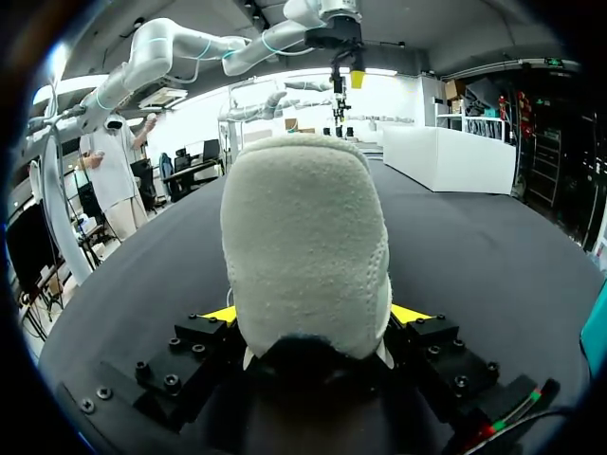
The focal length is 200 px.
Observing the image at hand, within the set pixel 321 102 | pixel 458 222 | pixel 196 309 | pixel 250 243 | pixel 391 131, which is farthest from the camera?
pixel 321 102

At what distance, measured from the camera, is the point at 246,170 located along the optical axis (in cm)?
6.0

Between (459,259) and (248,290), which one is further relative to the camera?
(459,259)

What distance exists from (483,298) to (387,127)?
635 mm

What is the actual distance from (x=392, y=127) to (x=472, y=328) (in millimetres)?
614

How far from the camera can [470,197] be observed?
1.110ft

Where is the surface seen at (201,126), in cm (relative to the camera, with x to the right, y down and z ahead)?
(-298.9, -274.5, 394.9)

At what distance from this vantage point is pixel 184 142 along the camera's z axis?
4.055m

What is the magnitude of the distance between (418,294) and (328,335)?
115 millimetres

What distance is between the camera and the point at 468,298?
0.129 m

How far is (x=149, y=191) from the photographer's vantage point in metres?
2.988

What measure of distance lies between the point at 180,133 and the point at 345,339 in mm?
6020

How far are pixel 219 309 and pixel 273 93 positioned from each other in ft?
5.042

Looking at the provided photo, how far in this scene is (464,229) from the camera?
0.226 m

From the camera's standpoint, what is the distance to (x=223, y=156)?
191.5 centimetres

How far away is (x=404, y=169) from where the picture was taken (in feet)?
1.679

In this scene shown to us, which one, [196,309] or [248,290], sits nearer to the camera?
[248,290]

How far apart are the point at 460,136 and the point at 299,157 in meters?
0.431

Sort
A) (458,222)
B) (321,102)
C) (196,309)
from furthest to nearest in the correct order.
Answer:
(321,102) > (458,222) > (196,309)

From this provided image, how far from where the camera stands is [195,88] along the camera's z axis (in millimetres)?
3315

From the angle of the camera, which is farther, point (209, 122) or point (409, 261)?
point (209, 122)

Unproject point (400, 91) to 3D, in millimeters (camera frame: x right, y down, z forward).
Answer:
(1936, -3313, 3489)

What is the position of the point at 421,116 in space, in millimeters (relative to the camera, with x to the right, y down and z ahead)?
(2407, -2718, 3581)
